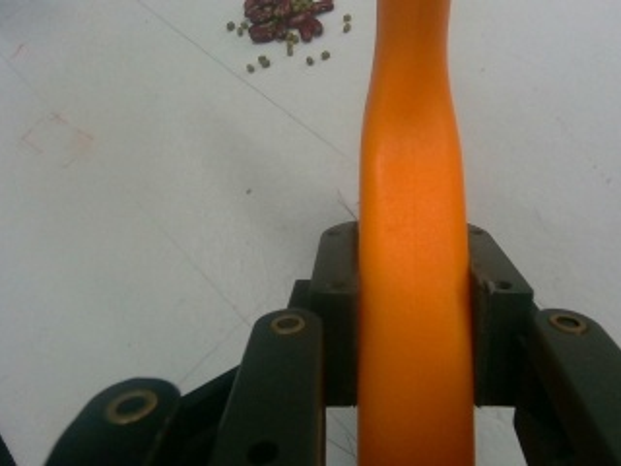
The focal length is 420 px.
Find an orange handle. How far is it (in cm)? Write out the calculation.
Pixel: (414, 315)
Opposite edges: (359, 232), (466, 232)
Apparent size = 466 - 359 = 107 px
True size ≈ 2.2 cm
Depth = focal length * true size / apparent size = 420 * 2.2 / 107 = 8.6 cm
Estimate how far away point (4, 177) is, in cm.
24.1
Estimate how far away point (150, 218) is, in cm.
21.9
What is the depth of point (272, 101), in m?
0.241
